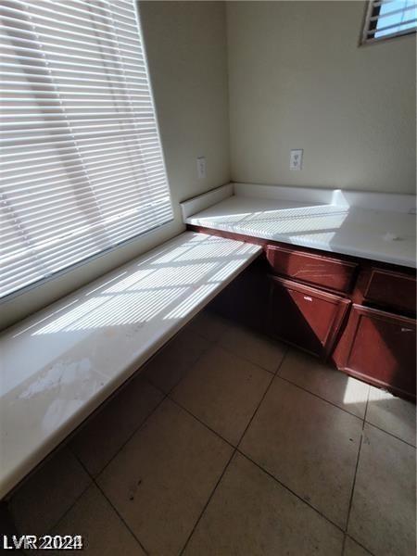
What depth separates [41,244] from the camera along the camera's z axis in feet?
3.07

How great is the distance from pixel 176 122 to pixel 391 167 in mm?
1172

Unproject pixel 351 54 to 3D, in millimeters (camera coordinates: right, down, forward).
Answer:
(694, -1085, 1153)

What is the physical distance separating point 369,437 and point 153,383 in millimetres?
1167

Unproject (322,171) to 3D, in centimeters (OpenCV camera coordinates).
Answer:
(70, -65, 146)

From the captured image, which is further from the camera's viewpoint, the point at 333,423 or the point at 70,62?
the point at 333,423

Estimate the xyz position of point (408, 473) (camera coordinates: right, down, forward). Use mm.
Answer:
(850, 834, 1013)

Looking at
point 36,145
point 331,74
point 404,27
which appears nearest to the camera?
point 36,145

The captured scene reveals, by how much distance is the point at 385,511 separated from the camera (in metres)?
0.92

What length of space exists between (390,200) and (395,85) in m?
0.52

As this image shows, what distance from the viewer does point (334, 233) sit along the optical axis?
44.7 inches

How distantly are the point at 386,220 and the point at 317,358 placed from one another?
838 millimetres

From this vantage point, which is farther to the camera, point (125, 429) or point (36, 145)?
point (125, 429)

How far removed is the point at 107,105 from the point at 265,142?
1.00m

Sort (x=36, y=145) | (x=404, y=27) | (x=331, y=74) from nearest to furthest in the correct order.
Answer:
(x=36, y=145), (x=404, y=27), (x=331, y=74)

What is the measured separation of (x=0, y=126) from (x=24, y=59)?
0.23 metres

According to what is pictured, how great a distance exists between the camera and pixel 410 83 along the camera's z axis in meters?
1.09

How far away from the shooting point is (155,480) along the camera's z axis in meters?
1.05

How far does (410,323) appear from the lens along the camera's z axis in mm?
998

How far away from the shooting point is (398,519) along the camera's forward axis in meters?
0.91

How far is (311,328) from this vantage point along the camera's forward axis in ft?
4.31

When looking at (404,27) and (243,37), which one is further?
(243,37)

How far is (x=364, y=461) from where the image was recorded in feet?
3.47
